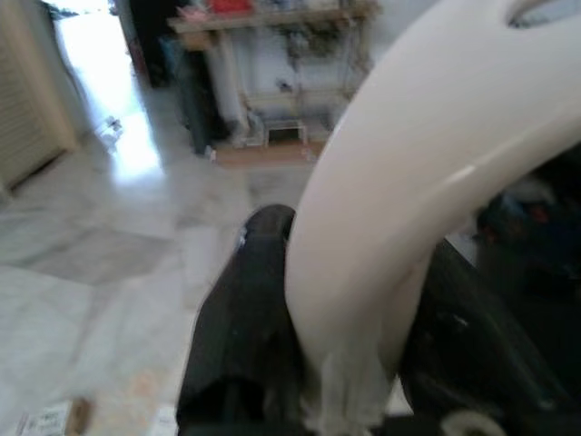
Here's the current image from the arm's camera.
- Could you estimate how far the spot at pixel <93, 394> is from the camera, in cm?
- 90.5 cm
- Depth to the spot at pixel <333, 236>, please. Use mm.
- 76 mm
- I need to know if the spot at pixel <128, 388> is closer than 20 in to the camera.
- no
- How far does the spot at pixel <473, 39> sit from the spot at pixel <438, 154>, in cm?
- 2.0 cm
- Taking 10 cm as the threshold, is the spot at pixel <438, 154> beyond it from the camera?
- no
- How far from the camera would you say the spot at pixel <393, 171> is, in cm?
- 6.8 cm
